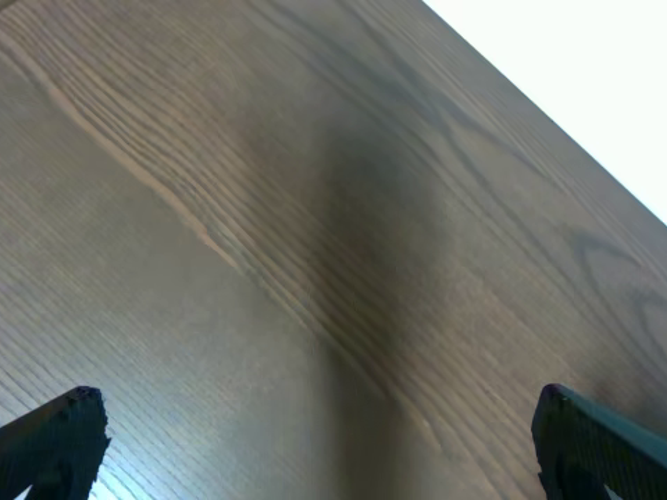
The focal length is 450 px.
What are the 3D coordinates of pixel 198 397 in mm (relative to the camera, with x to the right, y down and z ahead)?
(-101, 110, 329)

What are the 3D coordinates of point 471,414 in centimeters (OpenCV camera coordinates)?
(11.7, 14.0, 38.9)

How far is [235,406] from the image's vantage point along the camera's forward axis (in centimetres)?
33.6

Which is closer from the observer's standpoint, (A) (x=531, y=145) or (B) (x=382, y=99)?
(B) (x=382, y=99)

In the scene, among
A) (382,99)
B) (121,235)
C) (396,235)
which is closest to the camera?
(121,235)

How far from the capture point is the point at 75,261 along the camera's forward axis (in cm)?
32.8

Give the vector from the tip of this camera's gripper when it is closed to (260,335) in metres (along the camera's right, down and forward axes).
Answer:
(-0.052, 0.033, 0.259)

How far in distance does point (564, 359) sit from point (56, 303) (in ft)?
1.433

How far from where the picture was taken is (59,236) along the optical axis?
329mm

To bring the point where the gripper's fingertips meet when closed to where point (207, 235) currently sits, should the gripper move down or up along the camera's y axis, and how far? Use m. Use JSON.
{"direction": "up", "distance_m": 0.046}

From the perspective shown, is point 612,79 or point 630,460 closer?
point 630,460

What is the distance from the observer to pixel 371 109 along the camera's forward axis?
0.437 m

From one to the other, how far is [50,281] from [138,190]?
0.094 metres

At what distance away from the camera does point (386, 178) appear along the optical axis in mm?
423

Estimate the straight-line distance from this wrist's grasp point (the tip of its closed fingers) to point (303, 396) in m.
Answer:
0.270

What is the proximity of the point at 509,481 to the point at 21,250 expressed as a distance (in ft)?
1.408

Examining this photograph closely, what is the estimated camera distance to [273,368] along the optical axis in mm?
350

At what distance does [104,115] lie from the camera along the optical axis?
361 mm

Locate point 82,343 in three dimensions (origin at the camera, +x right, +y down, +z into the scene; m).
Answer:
(-0.182, 0.068, 0.316)

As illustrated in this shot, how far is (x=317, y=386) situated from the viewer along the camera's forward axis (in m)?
0.357

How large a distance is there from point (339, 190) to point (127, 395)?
0.780 ft

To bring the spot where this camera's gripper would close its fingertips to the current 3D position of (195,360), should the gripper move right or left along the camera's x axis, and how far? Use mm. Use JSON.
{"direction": "left", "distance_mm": 99}

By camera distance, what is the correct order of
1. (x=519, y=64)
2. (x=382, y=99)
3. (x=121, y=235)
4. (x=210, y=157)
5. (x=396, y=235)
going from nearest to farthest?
(x=121, y=235), (x=210, y=157), (x=396, y=235), (x=382, y=99), (x=519, y=64)

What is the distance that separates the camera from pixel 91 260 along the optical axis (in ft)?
1.088

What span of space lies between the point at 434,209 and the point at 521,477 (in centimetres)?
24.4

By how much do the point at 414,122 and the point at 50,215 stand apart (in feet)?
1.087

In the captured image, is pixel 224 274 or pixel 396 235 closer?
pixel 224 274
